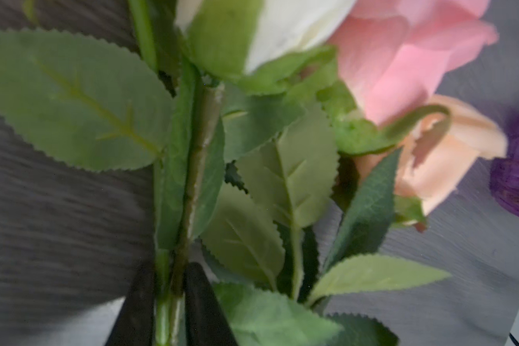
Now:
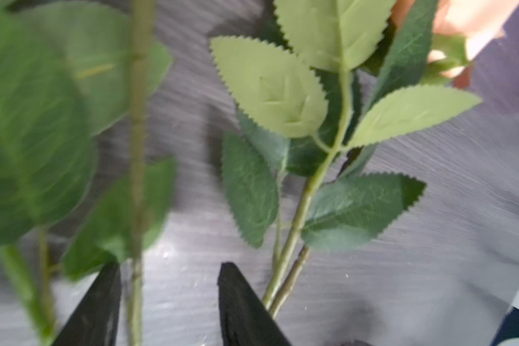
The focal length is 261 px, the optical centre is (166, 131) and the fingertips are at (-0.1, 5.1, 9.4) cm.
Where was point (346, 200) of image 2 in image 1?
[319, 342]
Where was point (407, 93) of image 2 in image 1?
[368, 260]
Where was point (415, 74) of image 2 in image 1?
[379, 231]
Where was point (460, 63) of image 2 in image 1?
[418, 219]
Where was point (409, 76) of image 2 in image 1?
[373, 232]
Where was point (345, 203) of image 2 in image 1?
[318, 345]
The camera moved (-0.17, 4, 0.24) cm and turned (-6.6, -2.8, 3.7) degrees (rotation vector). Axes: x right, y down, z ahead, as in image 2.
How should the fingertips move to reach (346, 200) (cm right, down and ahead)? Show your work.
In image 1: (319, 342)
Lens distortion: small, but non-square pixels can throw off triangulation
Estimated depth ~ 11.7 cm
Right of the camera ~ 8.0 cm
Down from the camera ~ 2.9 cm
From the fingertips = (right, down, depth) - fingertips = (8.0, 2.9, 11.7) - (-0.1, 5.1, 9.4) = (8.1, -2.2, 2.3) cm
Is that point where the fingertips would close? no
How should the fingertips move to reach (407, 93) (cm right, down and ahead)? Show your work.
In image 1: (368, 260)
Lens distortion: small, but non-square pixels can throw off triangulation
Estimated depth ~ 8.6 cm
Right of the camera ~ 7.9 cm
Down from the camera ~ -1.1 cm
From the fingertips = (right, down, depth) - fingertips = (7.9, -1.1, 8.6) - (-0.1, 5.1, 9.4) = (8.0, -6.2, -0.8) cm
Is that point where the fingertips would close? no
